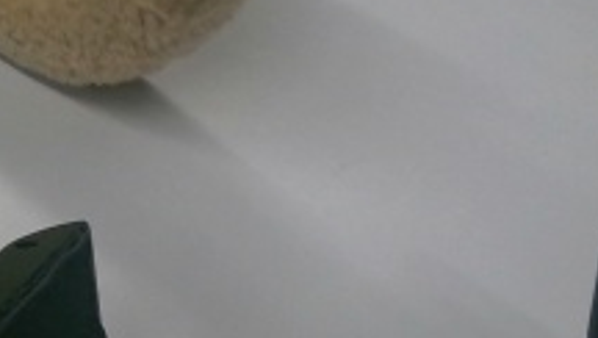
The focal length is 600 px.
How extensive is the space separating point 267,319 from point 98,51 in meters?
0.076

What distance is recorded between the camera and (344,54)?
0.205 m

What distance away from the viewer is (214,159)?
0.542ft

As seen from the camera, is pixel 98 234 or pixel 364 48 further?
pixel 364 48

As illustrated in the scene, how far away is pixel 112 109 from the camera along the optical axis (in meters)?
0.170

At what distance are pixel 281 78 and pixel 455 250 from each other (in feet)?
0.248

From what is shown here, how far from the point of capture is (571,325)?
15.3 cm

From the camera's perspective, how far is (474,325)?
14.7cm

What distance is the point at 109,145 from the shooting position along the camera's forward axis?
0.161 meters

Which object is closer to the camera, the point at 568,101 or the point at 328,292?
the point at 328,292

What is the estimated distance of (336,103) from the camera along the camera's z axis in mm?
188

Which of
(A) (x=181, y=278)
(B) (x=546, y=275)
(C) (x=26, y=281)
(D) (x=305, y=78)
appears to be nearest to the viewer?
(C) (x=26, y=281)

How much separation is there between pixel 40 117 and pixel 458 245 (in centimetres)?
11.8

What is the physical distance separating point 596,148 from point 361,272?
0.101 metres

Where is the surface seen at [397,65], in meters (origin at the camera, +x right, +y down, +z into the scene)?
(0.033, -0.035, 0.206)

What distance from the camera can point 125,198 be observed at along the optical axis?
151 millimetres

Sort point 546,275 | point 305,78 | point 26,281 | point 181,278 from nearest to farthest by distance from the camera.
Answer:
point 26,281
point 181,278
point 546,275
point 305,78

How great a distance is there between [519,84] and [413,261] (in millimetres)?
91

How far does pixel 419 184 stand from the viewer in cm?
17.3

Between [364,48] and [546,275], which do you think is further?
[364,48]

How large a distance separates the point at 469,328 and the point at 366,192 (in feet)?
0.149

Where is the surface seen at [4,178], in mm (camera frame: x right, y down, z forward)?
(-73, 3, 148)

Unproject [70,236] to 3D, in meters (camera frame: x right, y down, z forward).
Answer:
(-0.033, 0.010, 0.086)
